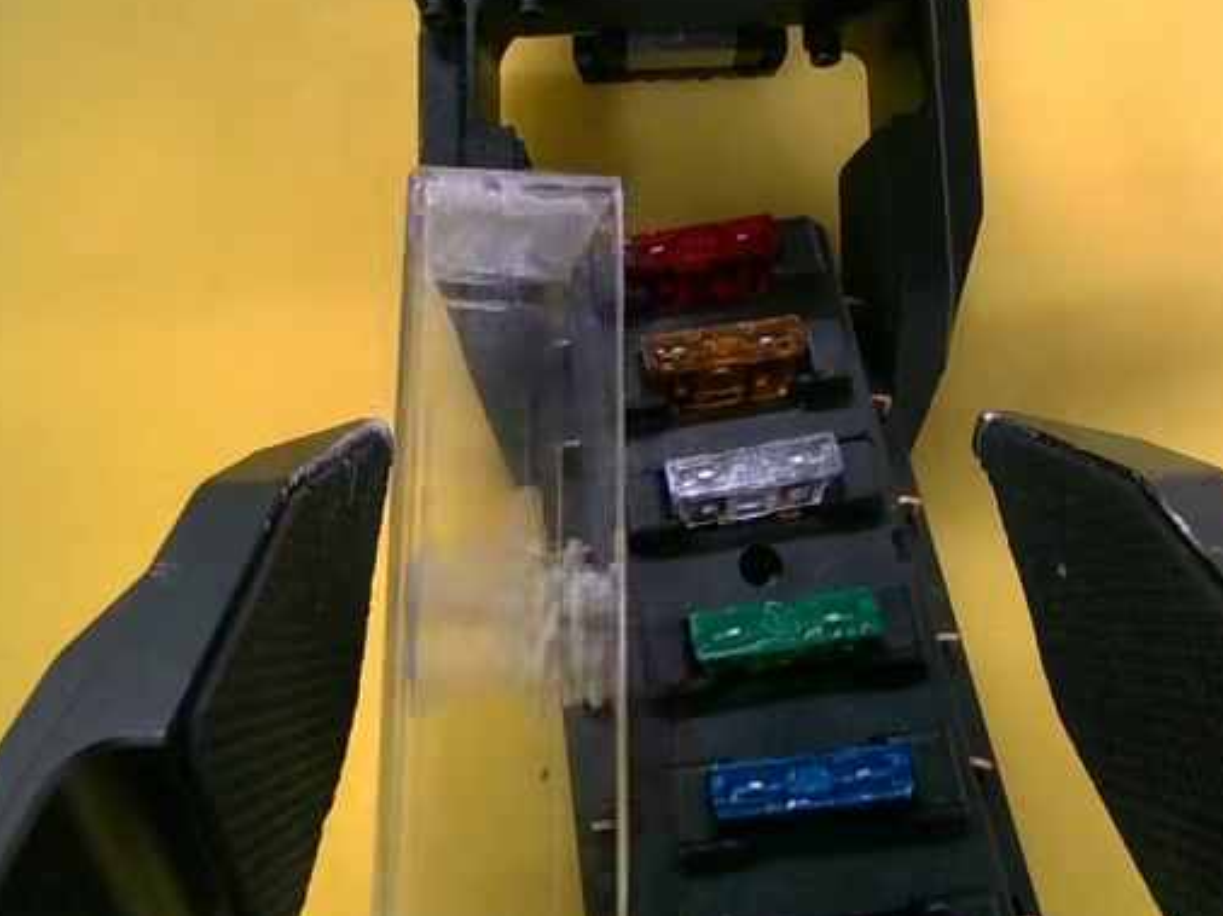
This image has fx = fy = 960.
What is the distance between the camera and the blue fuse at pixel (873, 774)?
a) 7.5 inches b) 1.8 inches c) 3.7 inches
c) 3.7 inches
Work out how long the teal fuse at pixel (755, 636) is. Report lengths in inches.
0.8 inches
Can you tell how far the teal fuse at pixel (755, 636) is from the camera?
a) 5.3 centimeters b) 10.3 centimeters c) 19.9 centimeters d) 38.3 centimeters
b) 10.3 centimeters
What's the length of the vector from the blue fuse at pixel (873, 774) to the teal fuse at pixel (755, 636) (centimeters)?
1.8 centimeters
